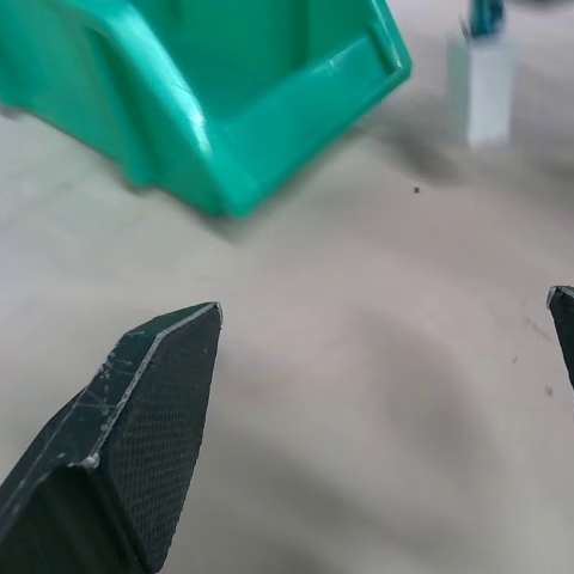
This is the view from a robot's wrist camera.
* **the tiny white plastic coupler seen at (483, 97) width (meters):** 0.025
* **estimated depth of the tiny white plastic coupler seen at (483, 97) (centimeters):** 18.2
